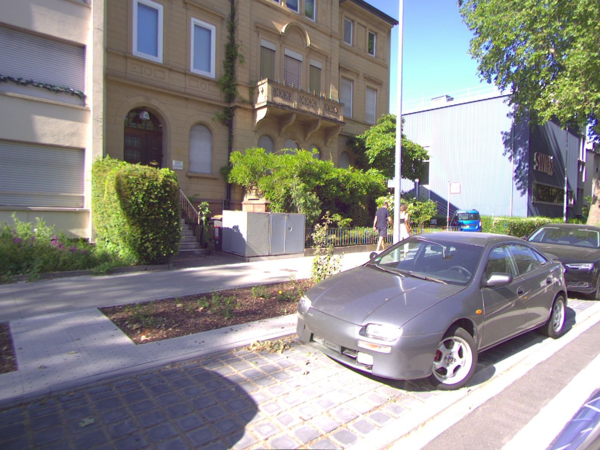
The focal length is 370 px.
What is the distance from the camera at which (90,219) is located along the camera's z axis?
10.7m

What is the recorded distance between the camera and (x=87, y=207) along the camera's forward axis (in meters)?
10.6

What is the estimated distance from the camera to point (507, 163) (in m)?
33.6

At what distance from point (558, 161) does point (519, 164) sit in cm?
777

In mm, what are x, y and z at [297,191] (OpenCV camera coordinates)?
(-91, -1028, 11662)

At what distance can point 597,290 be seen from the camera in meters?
7.33

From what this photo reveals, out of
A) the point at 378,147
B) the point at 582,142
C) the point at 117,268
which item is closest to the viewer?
the point at 117,268

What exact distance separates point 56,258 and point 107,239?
1648 millimetres

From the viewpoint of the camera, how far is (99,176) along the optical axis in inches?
373

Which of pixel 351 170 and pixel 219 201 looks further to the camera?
pixel 351 170

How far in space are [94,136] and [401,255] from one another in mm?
9779

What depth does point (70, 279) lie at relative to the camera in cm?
703

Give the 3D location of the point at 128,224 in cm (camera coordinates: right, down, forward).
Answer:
(-368, -1, 796)

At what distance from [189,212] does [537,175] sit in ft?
107

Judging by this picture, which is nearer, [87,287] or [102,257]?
[87,287]

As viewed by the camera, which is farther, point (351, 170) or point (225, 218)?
point (351, 170)

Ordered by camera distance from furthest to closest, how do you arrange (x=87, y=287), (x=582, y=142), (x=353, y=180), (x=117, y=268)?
1. (x=582, y=142)
2. (x=353, y=180)
3. (x=117, y=268)
4. (x=87, y=287)

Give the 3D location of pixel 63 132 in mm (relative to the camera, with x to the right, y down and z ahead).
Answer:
(-6508, -2446, 10177)

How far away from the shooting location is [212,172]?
1434cm

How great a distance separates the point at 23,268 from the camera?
6.96m

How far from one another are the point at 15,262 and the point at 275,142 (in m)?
10.5

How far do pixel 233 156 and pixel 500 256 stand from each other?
999cm

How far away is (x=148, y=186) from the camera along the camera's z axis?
8.00m
